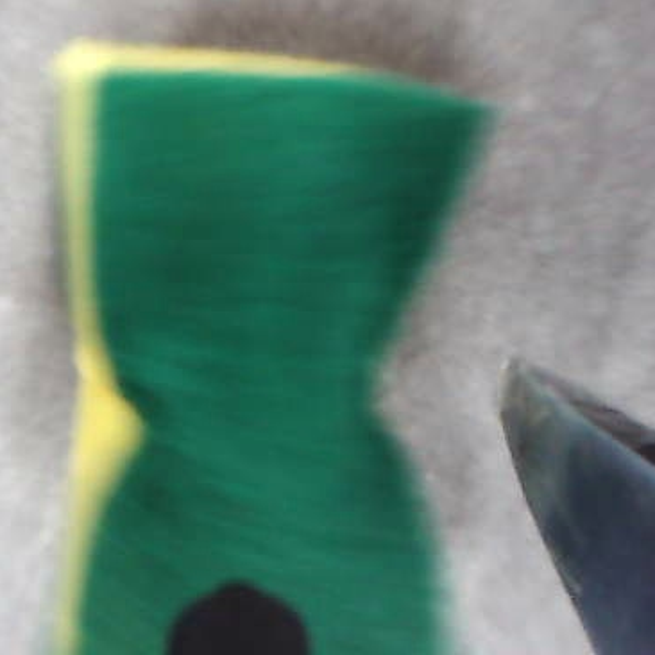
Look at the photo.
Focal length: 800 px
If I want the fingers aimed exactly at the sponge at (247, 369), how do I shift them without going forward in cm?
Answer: Right 0.4 centimetres; up 0.2 centimetres
